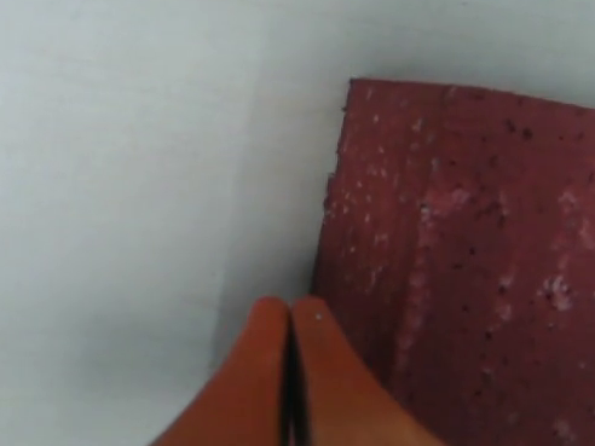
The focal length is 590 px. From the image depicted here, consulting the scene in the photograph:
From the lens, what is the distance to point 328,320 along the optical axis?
0.346ft

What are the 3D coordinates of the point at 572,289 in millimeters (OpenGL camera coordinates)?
(51, -12, -114)

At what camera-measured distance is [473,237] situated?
0.347ft

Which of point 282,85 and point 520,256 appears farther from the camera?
point 282,85

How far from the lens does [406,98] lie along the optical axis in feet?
0.379

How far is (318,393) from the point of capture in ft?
0.272

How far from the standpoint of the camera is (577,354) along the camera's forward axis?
0.118 m

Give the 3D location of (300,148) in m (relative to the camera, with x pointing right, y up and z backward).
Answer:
(0.001, 0.019, -0.150)

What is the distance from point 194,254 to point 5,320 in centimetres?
4.5

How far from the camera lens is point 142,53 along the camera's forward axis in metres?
0.133

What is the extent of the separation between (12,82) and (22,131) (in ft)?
0.035

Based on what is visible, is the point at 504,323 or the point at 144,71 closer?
the point at 504,323

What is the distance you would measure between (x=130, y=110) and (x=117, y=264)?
0.037 metres

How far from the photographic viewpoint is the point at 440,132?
0.101 metres

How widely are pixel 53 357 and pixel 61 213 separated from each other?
0.116ft

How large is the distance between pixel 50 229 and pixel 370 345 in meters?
0.077

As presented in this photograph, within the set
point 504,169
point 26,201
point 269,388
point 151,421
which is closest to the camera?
point 269,388

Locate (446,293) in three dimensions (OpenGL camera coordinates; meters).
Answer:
(0.026, -0.012, -0.107)

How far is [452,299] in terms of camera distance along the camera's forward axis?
0.107 metres

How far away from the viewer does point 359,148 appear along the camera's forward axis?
137 mm

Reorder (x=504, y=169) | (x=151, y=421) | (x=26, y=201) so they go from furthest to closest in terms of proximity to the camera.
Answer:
(x=151, y=421) > (x=26, y=201) > (x=504, y=169)

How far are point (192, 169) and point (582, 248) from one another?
8.6 centimetres

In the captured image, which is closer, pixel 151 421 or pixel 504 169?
pixel 504 169
